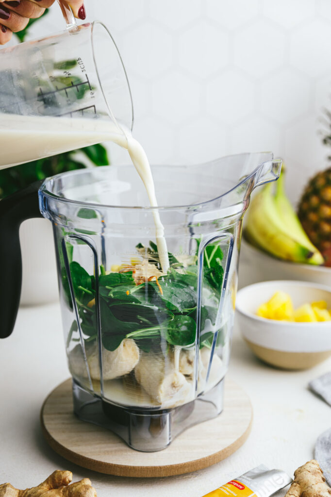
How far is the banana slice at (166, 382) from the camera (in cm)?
49.9
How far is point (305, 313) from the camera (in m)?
0.727
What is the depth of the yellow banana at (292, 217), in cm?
104.5
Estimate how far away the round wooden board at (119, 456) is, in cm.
53.4
